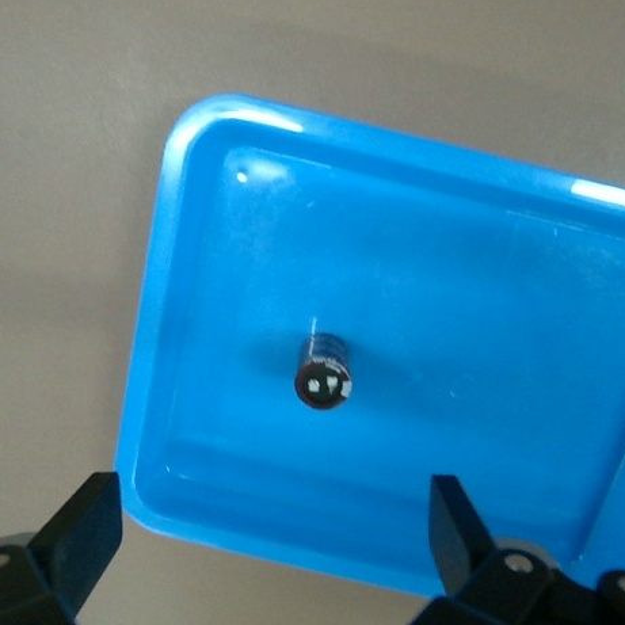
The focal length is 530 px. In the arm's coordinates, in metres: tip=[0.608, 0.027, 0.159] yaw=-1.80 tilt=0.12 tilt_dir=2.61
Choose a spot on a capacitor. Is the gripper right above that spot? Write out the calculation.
Capacitor: at (326, 376)
Spot straight below the gripper: (296, 378)
Offset right in the picture ≈ 0.015 m
Offset up in the picture ≈ 0.001 m
Picture right, in the arm's axes = (cos(yaw), sin(yaw)) = (cos(-1.80), sin(-1.80)) = (-0.227, -0.974)
Picture up, in the arm's axes = (-sin(yaw), cos(yaw)) = (0.974, -0.227)
Move = offset right * picture right + offset up * picture up = 0.015 * (-0.227, -0.974) + 0.001 * (0.974, -0.227) = (-0.002, -0.015) m
Goal = tip + move = (0.608, 0.027) + (-0.002, -0.015) = (0.606, 0.012) m
Length of the move = sqrt((-0.002)^2 + (-0.015)^2) = 0.015 m
Lined up (within 0.02 m)? 0.015 < 0.02, so yes
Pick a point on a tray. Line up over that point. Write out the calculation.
Tray: at (183, 151)
Spot straight below the gripper: (296, 378)
Offset right in the picture ≈ -0.056 m
Offset up in the picture ≈ 0.118 m
Picture right, in the arm's axes = (cos(yaw), sin(yaw)) = (cos(-1.80), sin(-1.80)) = (-0.227, -0.974)
Picture up, in the arm's axes = (-sin(yaw), cos(yaw)) = (0.974, -0.227)
Move = offset right * picture right + offset up * picture up = -0.056 * (-0.227, -0.974) + 0.118 * (0.974, -0.227) = (0.128, 0.028) m
Goal = tip + move = (0.608, 0.027) + (0.128, 0.028) = (0.736, 0.055) m
Length of the move = sqrt(0.128^2 + 0.028^2) = 0.131 m
Lined up before moving (within 0.02 m)? 0.131 >= 0.02, so no
